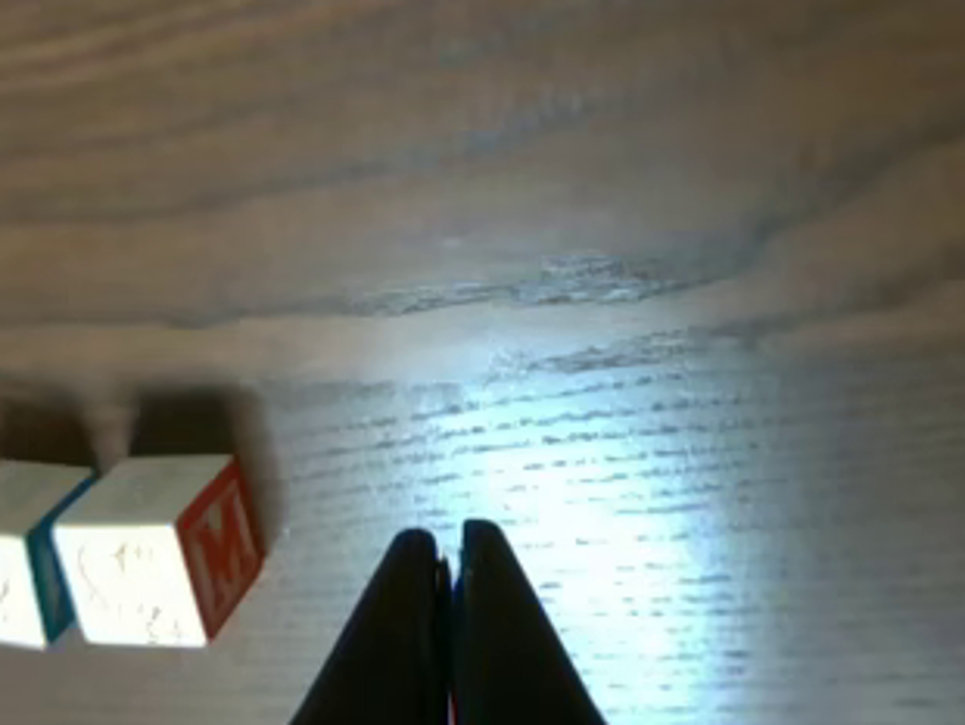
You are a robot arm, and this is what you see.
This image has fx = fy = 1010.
The soccer-ball block at (160,539) — how wide is it in reality?
A. 0.04 meters
B. 0.02 meters
C. 0.03 meters
D. 0.07 meters
-> A
Quick one: depth of the soccer-ball block at (160,539)?
A. 0.44 meters
B. 0.20 meters
C. 0.64 meters
D. 0.30 meters
-> B
